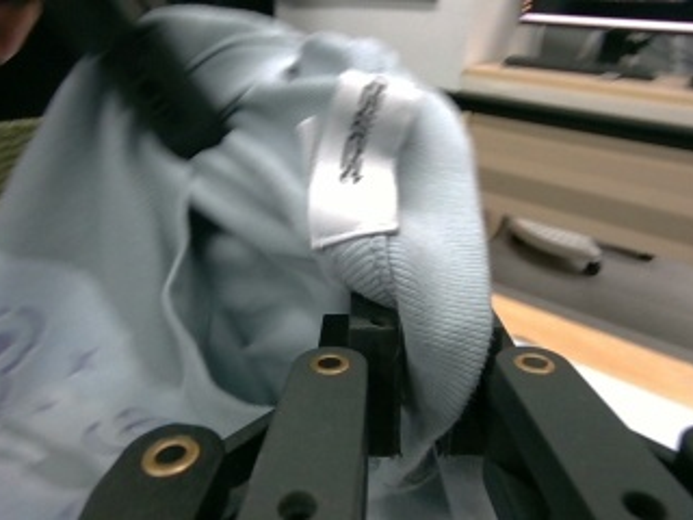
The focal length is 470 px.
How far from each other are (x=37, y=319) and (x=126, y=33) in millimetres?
100

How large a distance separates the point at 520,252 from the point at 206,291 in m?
1.891

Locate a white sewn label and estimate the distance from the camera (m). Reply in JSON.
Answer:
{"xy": [358, 163], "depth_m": 0.096}

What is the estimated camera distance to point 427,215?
90mm

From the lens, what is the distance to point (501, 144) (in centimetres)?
138.0

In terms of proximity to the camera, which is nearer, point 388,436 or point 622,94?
point 388,436

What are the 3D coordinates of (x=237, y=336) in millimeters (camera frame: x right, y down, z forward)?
(-38, 27, 166)

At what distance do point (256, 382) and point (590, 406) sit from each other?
0.400ft

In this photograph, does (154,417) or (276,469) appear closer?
(276,469)

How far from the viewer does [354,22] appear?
4.708ft

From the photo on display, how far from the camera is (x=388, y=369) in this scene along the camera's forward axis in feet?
0.279

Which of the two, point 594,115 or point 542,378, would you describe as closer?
point 542,378

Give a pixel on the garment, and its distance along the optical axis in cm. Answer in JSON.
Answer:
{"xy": [232, 250], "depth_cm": 15.6}

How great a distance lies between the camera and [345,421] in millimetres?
60

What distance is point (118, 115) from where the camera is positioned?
0.555 feet

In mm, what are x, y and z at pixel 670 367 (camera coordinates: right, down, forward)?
(299, 99, 420)

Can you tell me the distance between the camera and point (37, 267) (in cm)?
16.6

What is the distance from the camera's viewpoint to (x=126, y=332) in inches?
6.51

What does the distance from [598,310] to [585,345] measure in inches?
48.76
